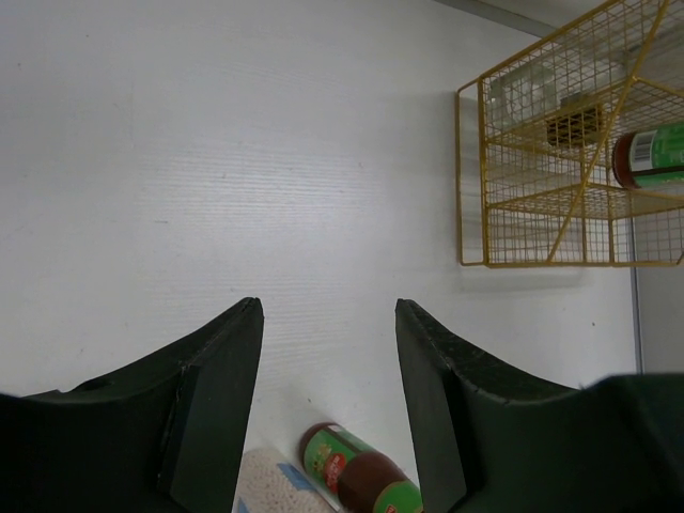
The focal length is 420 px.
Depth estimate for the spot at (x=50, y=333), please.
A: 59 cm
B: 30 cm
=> B
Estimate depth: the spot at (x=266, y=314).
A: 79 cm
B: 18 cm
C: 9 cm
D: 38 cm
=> D
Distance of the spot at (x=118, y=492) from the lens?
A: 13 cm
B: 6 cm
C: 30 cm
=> B
